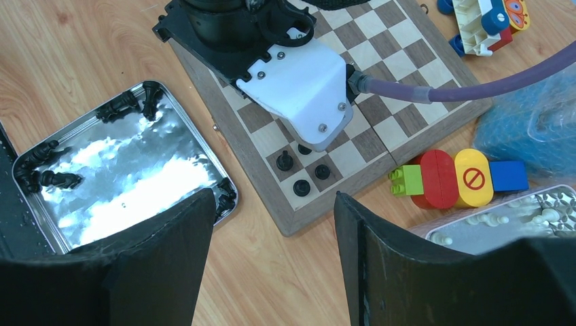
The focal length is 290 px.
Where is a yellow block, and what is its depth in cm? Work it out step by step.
Pixel: (471, 161)
Edge pixels: (473, 148), (474, 206)
Apparent span = sqrt((474 - 473)^2 + (206 - 148)^2) = 58 px
Physical span ≈ 6.2 cm
Depth = focal length * physical span / apparent span = 290 * 6.2 / 58 = 31.0 cm
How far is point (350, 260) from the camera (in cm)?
11.0
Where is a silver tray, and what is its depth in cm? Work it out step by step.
Pixel: (145, 162)
Edge pixels: (43, 234), (202, 137)
Apparent span = sqrt((202 - 43)^2 + (234 - 137)^2) = 186 px
Physical span ≈ 19.6 cm
Depth = focal length * physical span / apparent span = 290 * 19.6 / 186 = 30.6 cm
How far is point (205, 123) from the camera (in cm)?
34.0
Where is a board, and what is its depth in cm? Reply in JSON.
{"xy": [382, 34], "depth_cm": 34.6}
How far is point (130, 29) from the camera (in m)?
0.360
